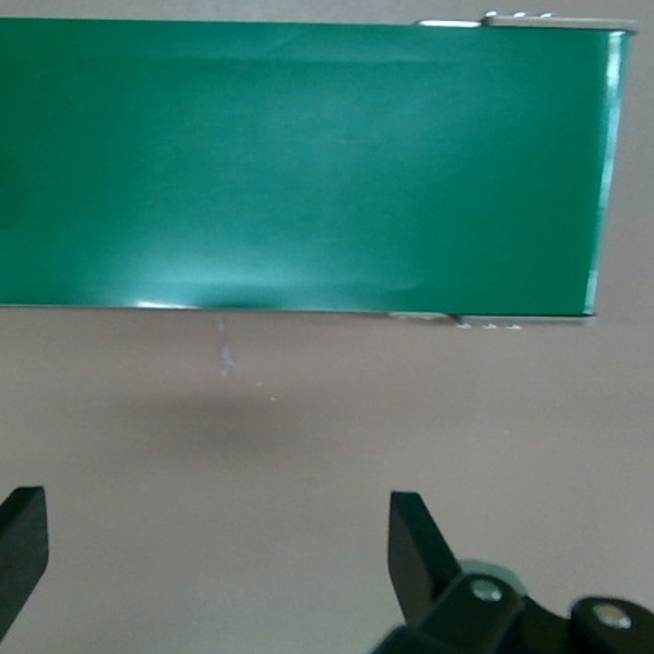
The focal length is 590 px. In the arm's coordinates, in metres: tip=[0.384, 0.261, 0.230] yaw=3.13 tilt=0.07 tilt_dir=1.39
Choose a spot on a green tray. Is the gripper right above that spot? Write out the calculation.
Green tray: pixel (148, 163)
Spot straight below the gripper: (245, 320)
Offset right in the image ≈ -0.047 m
Offset up in the image ≈ 0.102 m
Image right, in the arm's axes = (cos(yaw), sin(yaw)) = (cos(3.13), sin(3.13)) = (-1.000, 0.012)
Image up, in the arm's axes = (-sin(yaw), cos(yaw)) = (-0.012, -1.000)
Move = offset right × image right + offset up × image up = -0.047 × (-1.000, 0.012) + 0.102 × (-0.012, -1.000) = (0.046, -0.103) m
New position = tip + move = (0.384, 0.261) + (0.046, -0.103) = (0.430, 0.158) m
Distance to move = √(0.046² + (-0.103)²) = 0.113 m
Lined up (within 0.02 m)? 0.113 ≥ 0.02, so no
